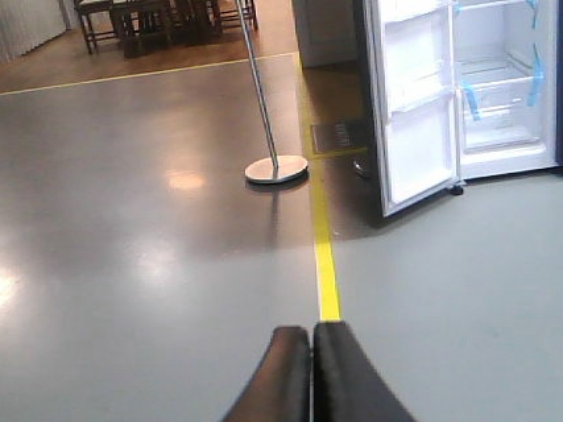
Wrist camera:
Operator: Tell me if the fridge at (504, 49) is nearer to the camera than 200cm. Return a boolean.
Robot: false
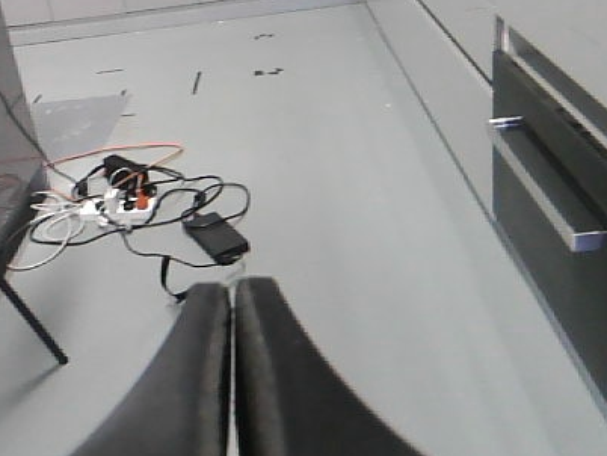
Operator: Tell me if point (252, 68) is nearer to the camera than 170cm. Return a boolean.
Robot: false
